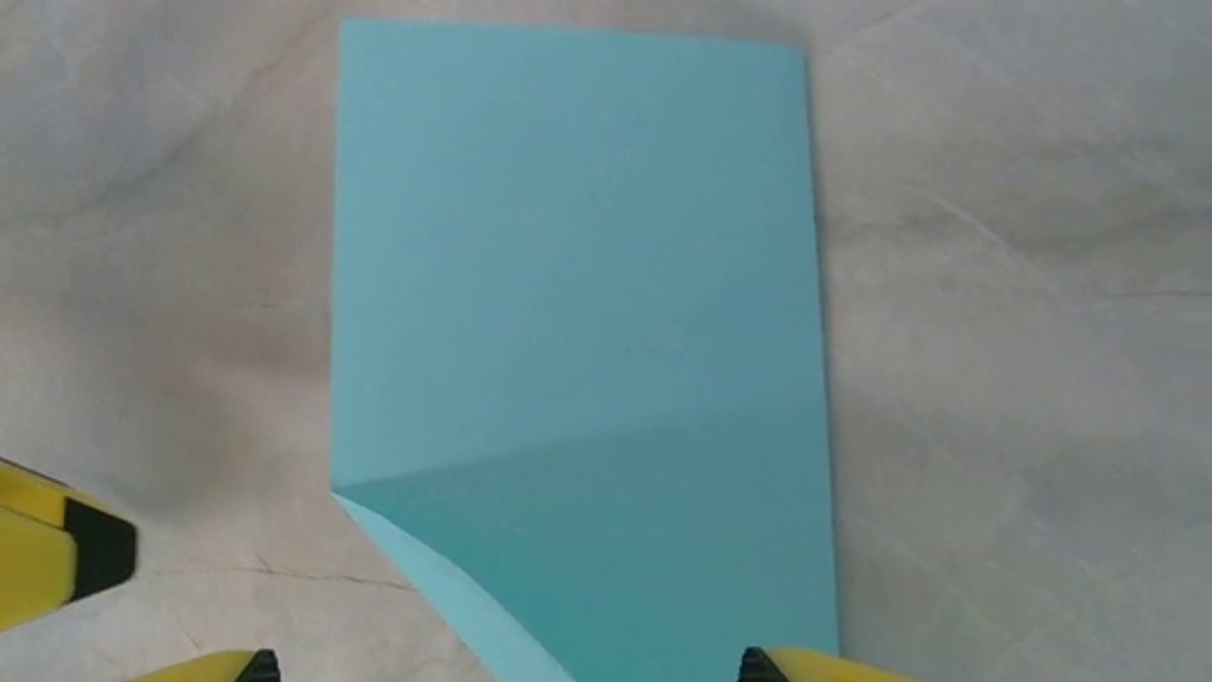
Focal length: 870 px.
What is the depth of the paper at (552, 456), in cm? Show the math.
Actual size: about 9.3 cm
Endpoints: (332, 456), (828, 456)
Apparent size = 828 - 332 = 496 px
Depth = focal length * actual size / apparent size = 870 * 9.3 / 496 = 16.3 cm
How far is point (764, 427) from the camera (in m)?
0.163
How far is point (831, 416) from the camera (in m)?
0.171
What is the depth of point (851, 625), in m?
0.164
